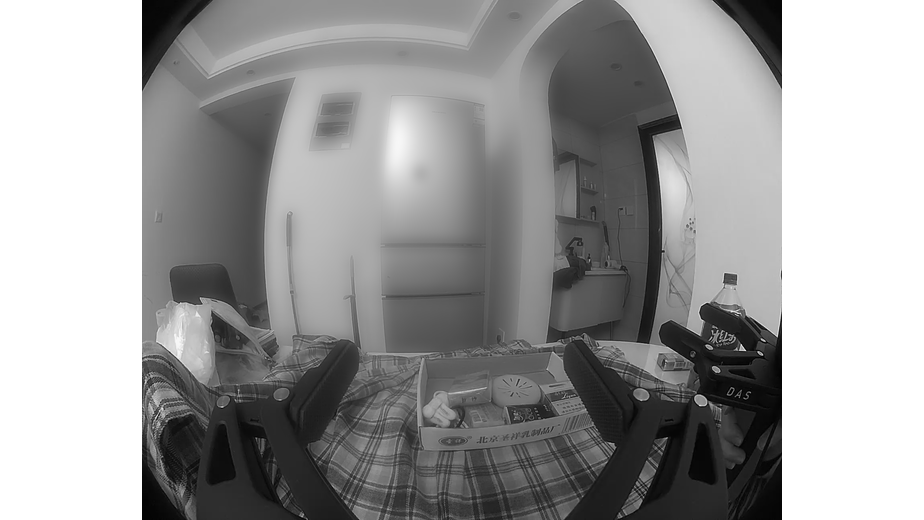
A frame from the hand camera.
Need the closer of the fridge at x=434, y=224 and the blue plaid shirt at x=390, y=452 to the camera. The blue plaid shirt
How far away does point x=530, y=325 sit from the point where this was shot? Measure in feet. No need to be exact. 5 feet
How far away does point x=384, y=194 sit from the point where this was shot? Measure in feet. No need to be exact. 4 feet
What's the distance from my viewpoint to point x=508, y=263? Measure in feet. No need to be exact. 5 feet
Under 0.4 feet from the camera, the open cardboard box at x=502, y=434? No
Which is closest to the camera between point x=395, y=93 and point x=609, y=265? Point x=395, y=93
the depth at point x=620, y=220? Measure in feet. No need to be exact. 6 feet
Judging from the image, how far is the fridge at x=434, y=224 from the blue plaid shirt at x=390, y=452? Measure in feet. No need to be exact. 3 feet
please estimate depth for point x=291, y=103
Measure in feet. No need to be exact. 4 feet
